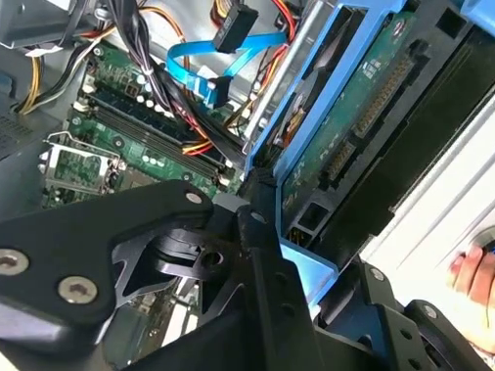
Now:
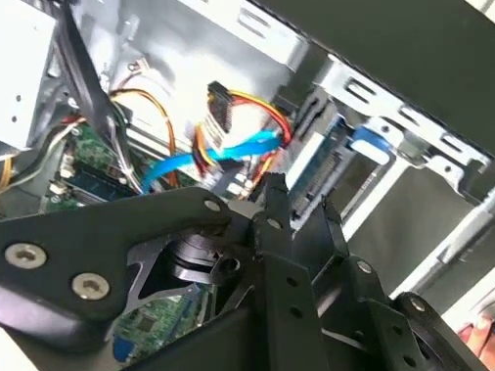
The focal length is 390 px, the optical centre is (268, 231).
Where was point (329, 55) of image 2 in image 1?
out of view
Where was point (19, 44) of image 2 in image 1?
out of view
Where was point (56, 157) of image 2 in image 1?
[78, 79]
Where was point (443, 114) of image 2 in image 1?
out of view
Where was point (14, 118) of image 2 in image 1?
out of view
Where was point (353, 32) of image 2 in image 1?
out of view
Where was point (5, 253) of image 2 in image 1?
on the gripper
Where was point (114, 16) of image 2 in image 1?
out of view
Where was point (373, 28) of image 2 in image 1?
out of view
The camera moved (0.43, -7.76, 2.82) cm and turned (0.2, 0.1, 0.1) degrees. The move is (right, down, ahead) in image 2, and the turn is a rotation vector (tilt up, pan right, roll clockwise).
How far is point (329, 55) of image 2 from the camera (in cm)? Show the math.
Same point in image 1: out of view, so can't triangulate
Estimated depth ≈ 14.2 cm
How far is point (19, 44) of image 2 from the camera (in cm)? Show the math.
Same point in image 1: out of view, so can't triangulate
Estimated depth ≈ 15.0 cm
